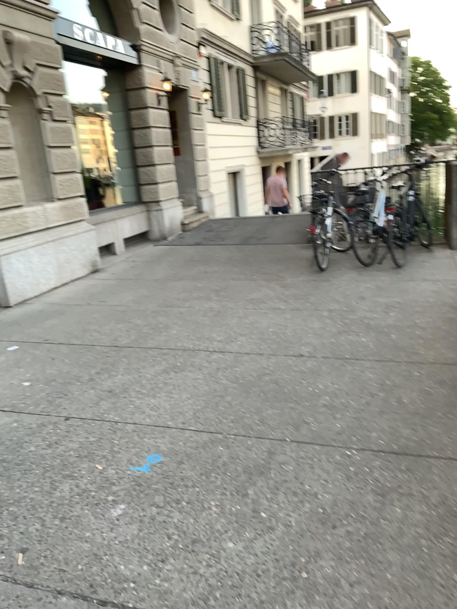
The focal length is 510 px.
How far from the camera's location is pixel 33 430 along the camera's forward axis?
114 inches

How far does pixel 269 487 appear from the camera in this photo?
2.28m

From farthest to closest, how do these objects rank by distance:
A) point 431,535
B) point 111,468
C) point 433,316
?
point 433,316 > point 111,468 > point 431,535

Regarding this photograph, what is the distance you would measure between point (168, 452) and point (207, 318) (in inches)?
85.5

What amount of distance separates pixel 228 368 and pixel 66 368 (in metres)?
1.21

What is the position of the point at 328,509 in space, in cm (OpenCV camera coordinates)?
(41, 86, 212)

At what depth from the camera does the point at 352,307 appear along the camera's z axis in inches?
185

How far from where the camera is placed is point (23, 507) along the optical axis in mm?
2264

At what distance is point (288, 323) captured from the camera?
4.39 meters

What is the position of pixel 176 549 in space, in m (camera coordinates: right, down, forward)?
(-0.21, 0.95, 1.96)

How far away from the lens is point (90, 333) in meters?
4.53

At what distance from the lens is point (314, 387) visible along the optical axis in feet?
10.5

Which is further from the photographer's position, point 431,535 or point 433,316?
point 433,316

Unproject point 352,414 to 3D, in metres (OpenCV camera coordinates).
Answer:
(0.69, 0.62, 2.86)

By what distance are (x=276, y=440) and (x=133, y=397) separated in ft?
3.43

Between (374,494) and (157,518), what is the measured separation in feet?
3.05

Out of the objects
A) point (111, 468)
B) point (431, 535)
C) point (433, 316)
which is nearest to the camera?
point (431, 535)

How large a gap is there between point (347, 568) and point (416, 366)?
186cm

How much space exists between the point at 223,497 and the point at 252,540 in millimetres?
287

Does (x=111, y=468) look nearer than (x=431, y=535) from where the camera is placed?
No

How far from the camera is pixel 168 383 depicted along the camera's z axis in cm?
342

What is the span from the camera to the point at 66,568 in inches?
74.8
